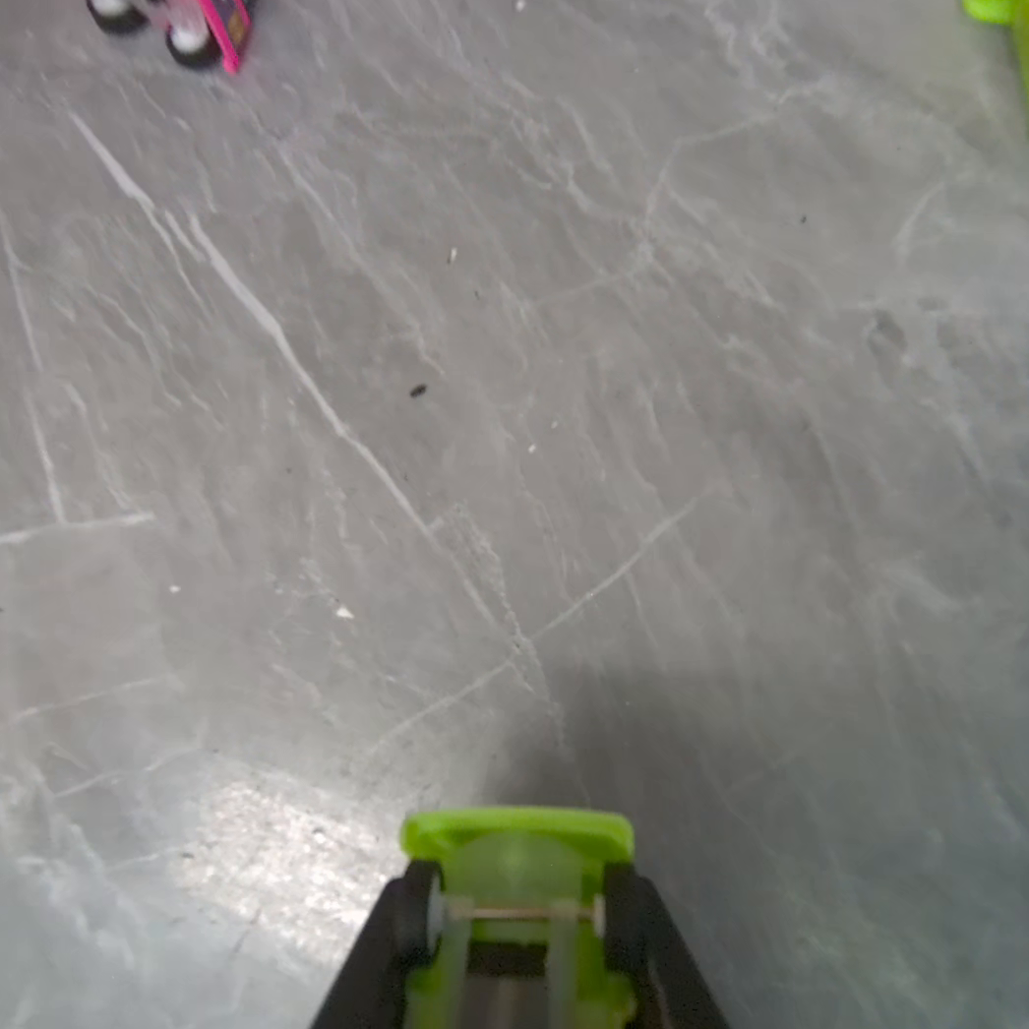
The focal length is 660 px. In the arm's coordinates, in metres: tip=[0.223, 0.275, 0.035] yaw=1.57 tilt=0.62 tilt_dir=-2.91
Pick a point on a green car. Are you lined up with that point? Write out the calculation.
Green car: at (516, 843)
Where the gripper would land, going straight down: (512, 910)
Error right in the picture ≈ 0.002 m
Error up in the picture ≈ 0.011 m
Picture right, in the arm's axes = (cos(yaw), sin(yaw)) = (cos(1.57), sin(1.57)) = (0.001, 1.000)
Picture up, in the arm's axes = (-sin(yaw), cos(yaw)) = (-1.000, 0.001)
Move = error right · picture right + error up · picture up = 0.002 · (0.001, 1.000) + 0.011 · (-1.000, 0.001) = (-0.011, 0.002) m
Target = tip + move = (0.223, 0.275) + (-0.011, 0.002) = (0.212, 0.277) m
Distance to move = √((-0.011)² + 0.002²) = 0.011 m
Lined up (within 0.02 m)? 0.011 < 0.02, so yes
